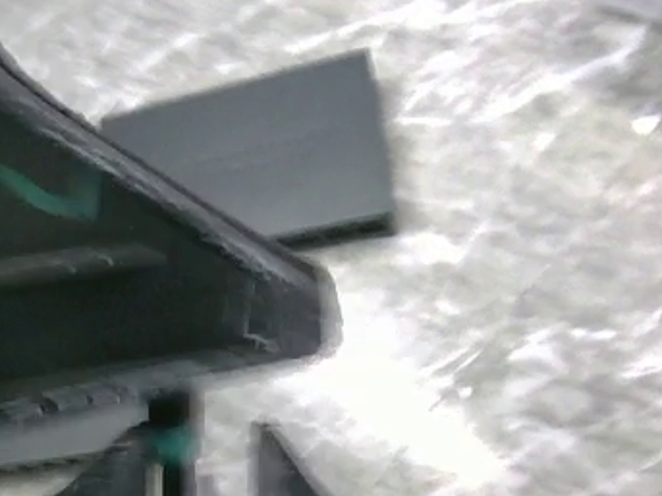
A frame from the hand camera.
> State the distance between the gripper fingertips and the dark grey box-shaped switch seen at column 282, row 149. I need it in inches. Roughly is fine.
About 11 inches
